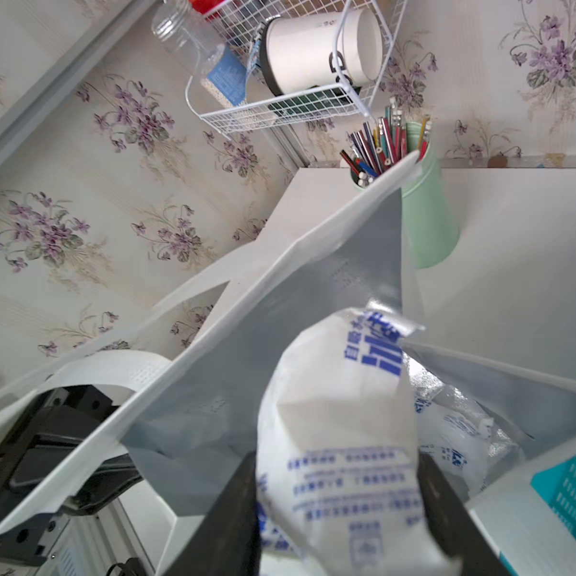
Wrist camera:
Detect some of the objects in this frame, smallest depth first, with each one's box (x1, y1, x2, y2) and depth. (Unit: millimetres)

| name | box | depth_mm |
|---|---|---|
| white mug | [260, 9, 383, 96] | 350 |
| clear glass jar | [152, 0, 246, 108] | 389 |
| green cup | [401, 122, 459, 269] | 414 |
| white wire basket | [185, 0, 408, 136] | 422 |

